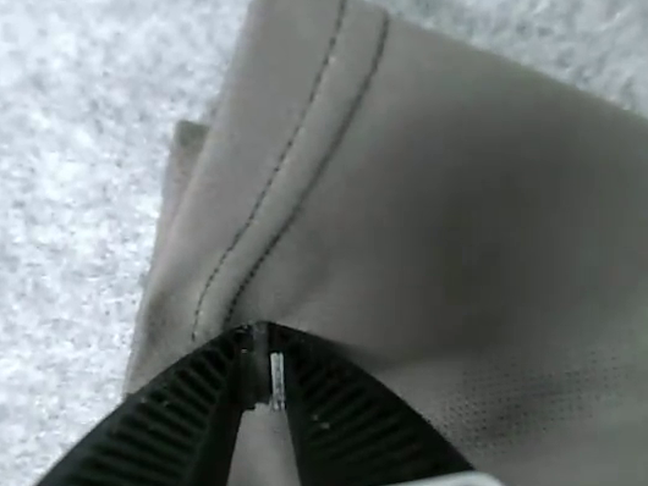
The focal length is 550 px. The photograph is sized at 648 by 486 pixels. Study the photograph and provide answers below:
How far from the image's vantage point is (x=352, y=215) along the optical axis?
0.10 meters

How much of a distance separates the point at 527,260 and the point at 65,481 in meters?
0.09

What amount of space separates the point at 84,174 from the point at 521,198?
0.07 metres

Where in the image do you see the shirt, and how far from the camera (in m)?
[465,198], 0.099 m

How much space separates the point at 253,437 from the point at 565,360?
6.6 cm

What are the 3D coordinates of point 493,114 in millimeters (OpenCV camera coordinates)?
(27, -21, 92)

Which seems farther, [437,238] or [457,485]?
[437,238]

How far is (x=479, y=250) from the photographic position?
0.340 feet

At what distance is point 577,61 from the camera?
89 mm

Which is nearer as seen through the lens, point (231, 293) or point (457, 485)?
point (457, 485)

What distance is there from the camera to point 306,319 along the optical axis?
11.1 centimetres

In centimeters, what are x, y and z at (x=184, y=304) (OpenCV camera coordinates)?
(-2.7, 1.2, 10.5)

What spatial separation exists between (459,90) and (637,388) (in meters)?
0.07

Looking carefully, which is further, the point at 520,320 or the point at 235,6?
the point at 520,320

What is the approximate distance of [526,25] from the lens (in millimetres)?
86

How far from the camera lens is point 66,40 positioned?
83 mm

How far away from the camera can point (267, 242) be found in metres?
0.10

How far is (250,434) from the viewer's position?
0.398 ft
